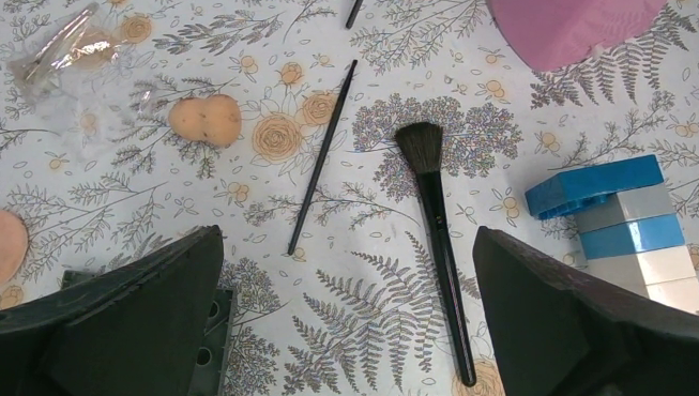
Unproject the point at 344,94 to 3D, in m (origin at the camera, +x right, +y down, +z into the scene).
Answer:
(-0.004, -0.083, 0.367)

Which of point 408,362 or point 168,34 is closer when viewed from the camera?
point 408,362

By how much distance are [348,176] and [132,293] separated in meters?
0.27

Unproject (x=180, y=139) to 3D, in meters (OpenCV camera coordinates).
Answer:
(-0.135, -0.047, 0.366)

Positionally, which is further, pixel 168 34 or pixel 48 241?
pixel 168 34

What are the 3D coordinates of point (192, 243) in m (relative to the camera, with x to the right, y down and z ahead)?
(-0.043, 0.012, 0.127)

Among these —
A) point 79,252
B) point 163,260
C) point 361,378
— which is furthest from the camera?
point 79,252

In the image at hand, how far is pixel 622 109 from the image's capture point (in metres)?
0.36

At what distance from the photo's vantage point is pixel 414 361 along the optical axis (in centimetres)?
32.8

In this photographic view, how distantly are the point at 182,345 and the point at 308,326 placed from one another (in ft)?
0.73

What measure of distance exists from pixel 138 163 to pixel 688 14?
1.536 feet

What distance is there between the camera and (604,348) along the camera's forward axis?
0.07 metres

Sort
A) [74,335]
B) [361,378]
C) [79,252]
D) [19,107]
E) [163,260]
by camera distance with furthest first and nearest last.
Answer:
[19,107] > [79,252] > [361,378] > [163,260] > [74,335]

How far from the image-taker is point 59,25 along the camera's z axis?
0.39 m

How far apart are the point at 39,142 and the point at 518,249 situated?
39.2 cm

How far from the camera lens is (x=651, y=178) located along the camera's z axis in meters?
0.28

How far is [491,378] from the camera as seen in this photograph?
1.062 ft

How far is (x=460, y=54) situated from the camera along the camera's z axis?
1.225 feet

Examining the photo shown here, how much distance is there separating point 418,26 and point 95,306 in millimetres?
354

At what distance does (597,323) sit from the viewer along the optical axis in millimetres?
76

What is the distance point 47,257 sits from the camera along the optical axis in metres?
0.35

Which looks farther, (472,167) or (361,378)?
(472,167)

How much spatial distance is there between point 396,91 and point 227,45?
0.484 ft
